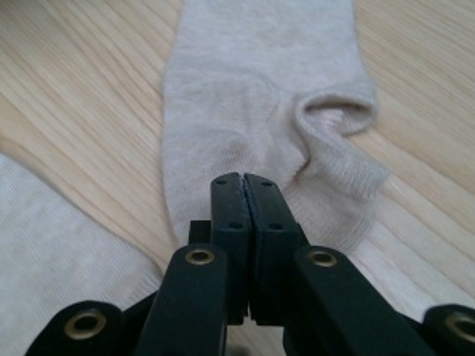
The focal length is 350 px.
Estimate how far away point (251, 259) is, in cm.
7.9
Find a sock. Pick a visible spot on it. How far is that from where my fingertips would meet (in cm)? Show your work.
Where the fingertips would meet: pixel (239, 211), depth ≈ 11.2 cm
Sock: pixel (271, 90), depth ≈ 13.9 cm
Ahead = object depth - fingertip depth = 13.9 - 11.2 = 2.7 cm
Right of the fingertips ≈ 1.5 cm
Down from the fingertips ≈ -4.7 cm
Straight-line distance = √(ahead² + right² + down²) = √(2.7² + 1.5² + (-4.7)²) = 5.6 cm
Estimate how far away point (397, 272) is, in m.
0.110
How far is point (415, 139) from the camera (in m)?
0.132
